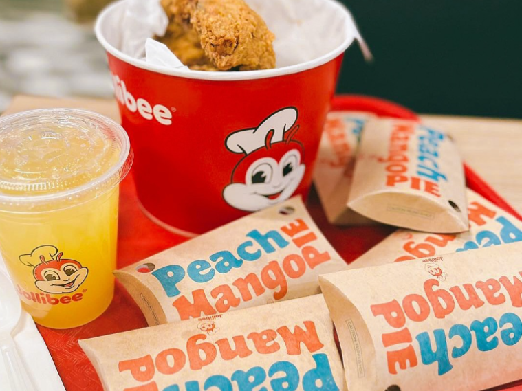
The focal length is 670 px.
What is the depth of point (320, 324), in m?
0.354
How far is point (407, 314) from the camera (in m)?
0.339
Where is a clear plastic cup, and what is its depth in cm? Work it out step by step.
Location: (51, 205)
Edge pixels: (31, 110), (76, 325)
Apparent size = √((76 − 31)² + (325 − 110)²) = 220 px
Actual size ≈ 11.8 cm
Distance = focal length × actual size ÷ apparent size = 670 × 11.8 ÷ 220 = 35.9 cm
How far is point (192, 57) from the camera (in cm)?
41.5
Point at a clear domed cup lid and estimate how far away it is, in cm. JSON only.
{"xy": [42, 160], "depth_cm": 35.7}
